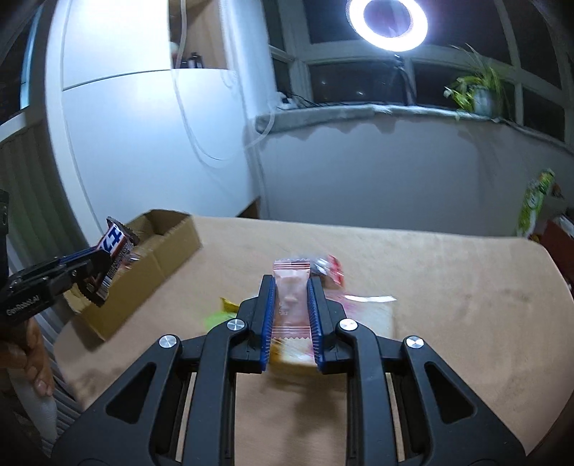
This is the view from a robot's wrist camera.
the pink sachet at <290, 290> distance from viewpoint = 12cm
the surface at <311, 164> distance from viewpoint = 76cm
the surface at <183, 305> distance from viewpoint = 26cm
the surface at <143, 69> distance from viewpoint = 34cm
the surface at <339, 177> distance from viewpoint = 74cm
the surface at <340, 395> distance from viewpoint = 14cm
